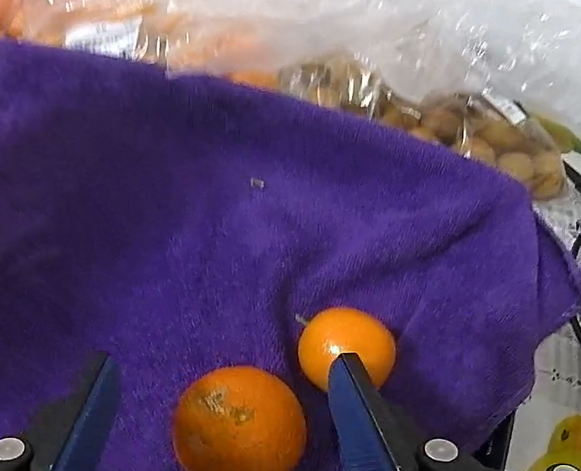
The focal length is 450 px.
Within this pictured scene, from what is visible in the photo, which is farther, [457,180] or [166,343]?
[457,180]

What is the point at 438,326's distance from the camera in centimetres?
16.8

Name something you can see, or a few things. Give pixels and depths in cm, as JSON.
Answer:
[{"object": "big orange", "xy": [239, 429], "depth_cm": 11.8}]

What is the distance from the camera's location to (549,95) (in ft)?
0.520

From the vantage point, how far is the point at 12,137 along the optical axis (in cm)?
21.5

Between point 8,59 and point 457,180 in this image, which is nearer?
point 457,180

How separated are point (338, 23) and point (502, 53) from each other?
0.257 ft

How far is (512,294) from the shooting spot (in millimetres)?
157

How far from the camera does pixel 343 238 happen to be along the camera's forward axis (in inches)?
7.43

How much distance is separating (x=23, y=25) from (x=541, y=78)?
28.9 cm

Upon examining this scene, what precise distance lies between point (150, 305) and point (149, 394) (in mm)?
36

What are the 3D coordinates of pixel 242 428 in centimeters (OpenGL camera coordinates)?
(-1.2, -5.4, -11.8)

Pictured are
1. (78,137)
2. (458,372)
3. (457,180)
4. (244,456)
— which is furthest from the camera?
(78,137)

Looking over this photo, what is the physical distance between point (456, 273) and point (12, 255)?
192 millimetres

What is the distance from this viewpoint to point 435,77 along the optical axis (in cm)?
17.8

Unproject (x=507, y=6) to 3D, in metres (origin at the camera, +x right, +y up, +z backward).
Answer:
(0.096, 0.097, -0.161)

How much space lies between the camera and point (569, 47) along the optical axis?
15.1 cm

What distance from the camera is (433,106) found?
0.676 ft
